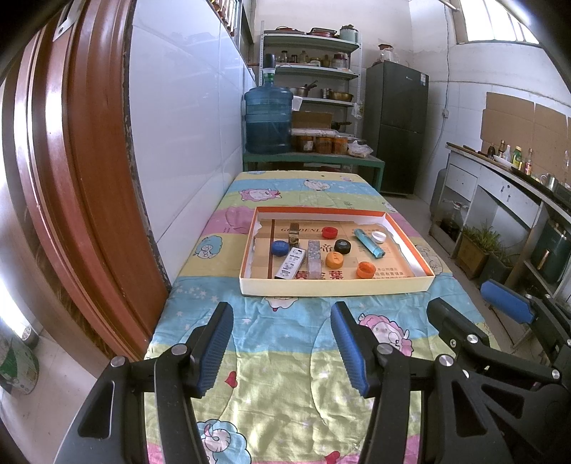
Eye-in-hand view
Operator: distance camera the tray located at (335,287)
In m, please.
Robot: 0.288
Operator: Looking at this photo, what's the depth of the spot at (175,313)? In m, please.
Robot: 0.264
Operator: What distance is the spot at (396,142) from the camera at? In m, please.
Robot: 1.837
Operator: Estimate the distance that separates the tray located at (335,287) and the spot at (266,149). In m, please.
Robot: 1.030
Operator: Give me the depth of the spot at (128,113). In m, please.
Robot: 0.161
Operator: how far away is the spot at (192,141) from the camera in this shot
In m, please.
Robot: 0.368
